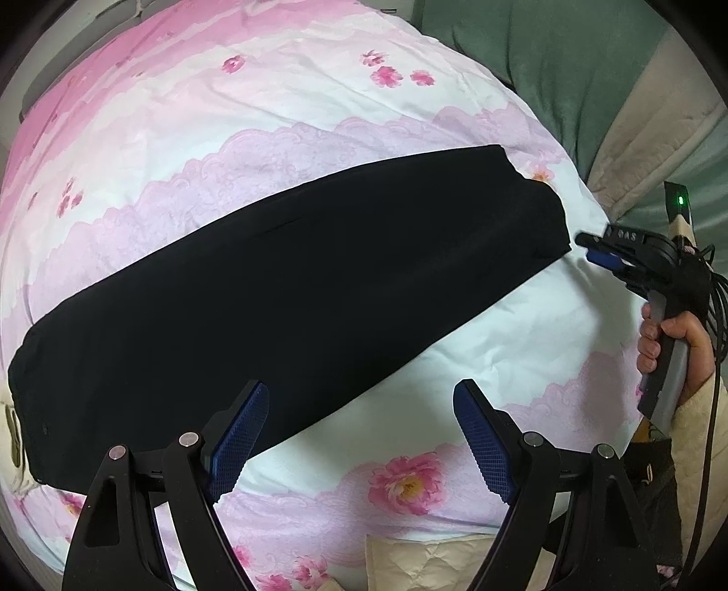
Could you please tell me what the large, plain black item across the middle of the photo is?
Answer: It is a piece of black fabric, laid out mostly flat.
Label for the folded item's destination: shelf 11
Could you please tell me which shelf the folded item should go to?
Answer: Shelf 11
How much distance separates the camera from pixel (453, 524), in cm? Tell me briefly.
Answer: Close to 20.8 cm.
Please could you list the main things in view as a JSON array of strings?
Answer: ["black fabric", "pink and white floral bed cover", "green fabric", "beige fabric", "hand-held gripper with a green light", "hand", "black gripper fingers with blue pads", "cream quilted fabric"]
Next, the distance between the pink-flowered bed cover at (273, 91) and pixel (498, 233). I need it in cm. Tell me briefly.
Answer: Roughly 34.2 cm in a straight line.
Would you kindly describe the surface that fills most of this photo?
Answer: It is a bed with a white and pink cover that has a floral pattern.
How far off is the pink-flowered bed cover at (273, 91) from whoever took this picture, in cm? Tell me briefly.
Answer: 28.3 cm.
Pixel (319, 241) vs pixel (349, 67), which is nearer the lens? Tell me briefly.
Answer: Pixel (319, 241), it seems.
